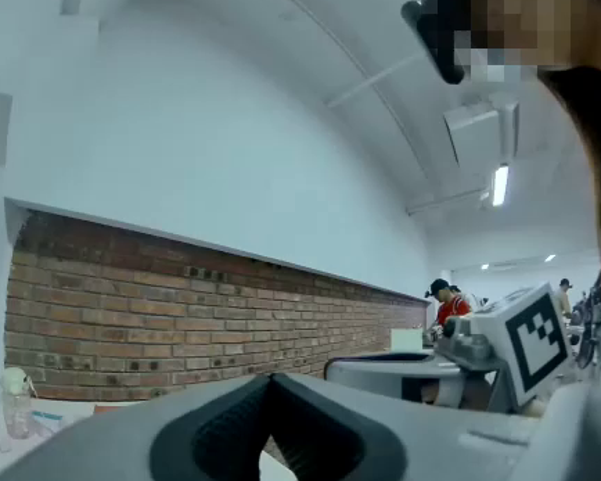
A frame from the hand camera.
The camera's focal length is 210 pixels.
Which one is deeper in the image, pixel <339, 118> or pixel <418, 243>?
pixel <418, 243>
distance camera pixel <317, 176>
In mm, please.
1542
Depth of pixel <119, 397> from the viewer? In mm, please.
472
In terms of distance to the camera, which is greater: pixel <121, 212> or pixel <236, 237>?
pixel <236, 237>
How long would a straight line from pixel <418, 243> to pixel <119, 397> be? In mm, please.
4557
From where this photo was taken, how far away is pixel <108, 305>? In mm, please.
559
